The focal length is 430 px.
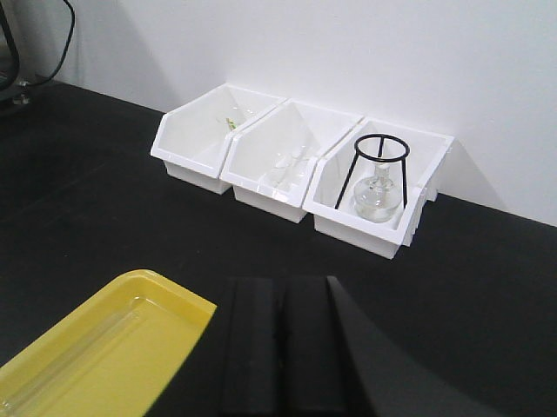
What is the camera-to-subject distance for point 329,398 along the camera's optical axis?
7.7 centimetres

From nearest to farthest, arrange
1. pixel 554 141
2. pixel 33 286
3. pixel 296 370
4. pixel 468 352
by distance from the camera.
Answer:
pixel 296 370
pixel 468 352
pixel 33 286
pixel 554 141

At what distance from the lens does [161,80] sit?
3.321 ft

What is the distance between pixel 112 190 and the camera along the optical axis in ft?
2.586

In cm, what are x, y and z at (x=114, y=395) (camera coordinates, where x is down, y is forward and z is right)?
(21.9, 46.8, -17.8)

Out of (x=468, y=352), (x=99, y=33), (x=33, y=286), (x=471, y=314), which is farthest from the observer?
(x=99, y=33)

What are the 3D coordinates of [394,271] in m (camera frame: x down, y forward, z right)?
(0.112, 0.621, 0.167)

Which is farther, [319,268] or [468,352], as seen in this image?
[319,268]

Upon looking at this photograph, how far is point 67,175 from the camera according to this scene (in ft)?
2.730

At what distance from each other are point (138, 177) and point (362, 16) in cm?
49.3

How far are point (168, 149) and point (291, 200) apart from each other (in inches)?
11.10

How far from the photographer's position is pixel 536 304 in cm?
57.3

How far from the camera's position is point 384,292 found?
1.934 feet

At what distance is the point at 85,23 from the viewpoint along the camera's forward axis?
1.046 metres

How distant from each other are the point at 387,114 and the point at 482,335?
1.288 feet

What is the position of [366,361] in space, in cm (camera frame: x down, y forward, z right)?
(3.0, 7.8, 1.6)

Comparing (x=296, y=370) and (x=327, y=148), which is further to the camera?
(x=327, y=148)

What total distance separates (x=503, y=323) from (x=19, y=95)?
115.6cm

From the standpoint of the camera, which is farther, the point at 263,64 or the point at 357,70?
the point at 263,64

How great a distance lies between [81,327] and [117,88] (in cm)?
75.7

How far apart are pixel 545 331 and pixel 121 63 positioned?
39.80 inches

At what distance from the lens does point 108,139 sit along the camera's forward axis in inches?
37.37

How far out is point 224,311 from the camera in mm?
98
